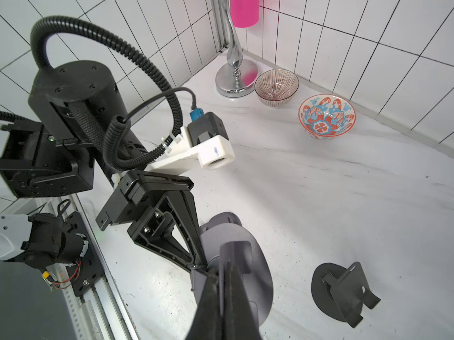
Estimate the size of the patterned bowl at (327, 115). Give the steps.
True span ≈ 10.8 cm
Edge pixels: (318, 94), (335, 136)
Span in pixels = √((335 - 318)² + (136 - 94)²) = 45 px
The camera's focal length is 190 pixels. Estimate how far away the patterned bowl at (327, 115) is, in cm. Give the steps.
Distance = focal length × true span / span in pixels = 190 × 10.8 / 45 = 45.6 cm
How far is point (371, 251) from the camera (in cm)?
36.3
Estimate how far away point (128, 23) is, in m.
0.547
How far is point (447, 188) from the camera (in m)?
0.385
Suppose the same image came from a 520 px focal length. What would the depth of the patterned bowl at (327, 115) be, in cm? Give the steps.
Distance = focal length × true span / span in pixels = 520 × 10.8 / 45 = 124.8 cm
